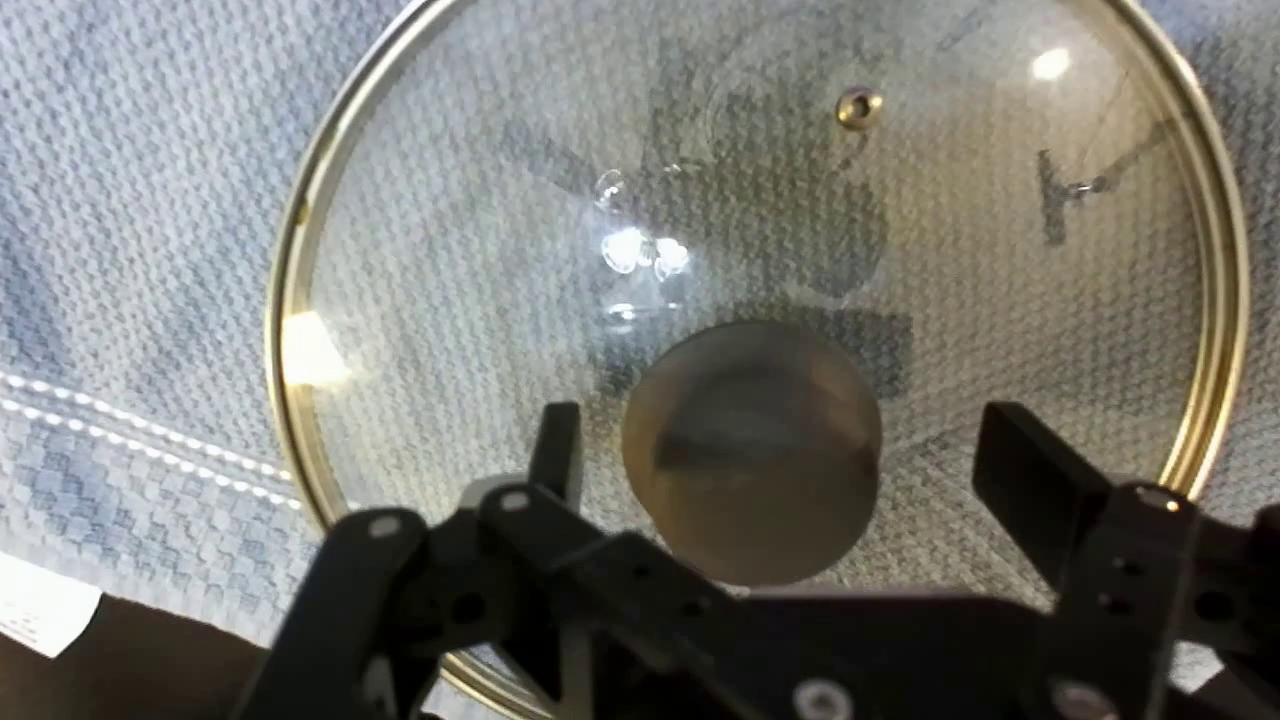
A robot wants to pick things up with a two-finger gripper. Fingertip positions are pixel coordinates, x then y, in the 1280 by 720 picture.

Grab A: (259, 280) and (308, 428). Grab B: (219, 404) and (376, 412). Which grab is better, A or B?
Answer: B

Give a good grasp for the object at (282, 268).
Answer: [[205, 346], [364, 366]]

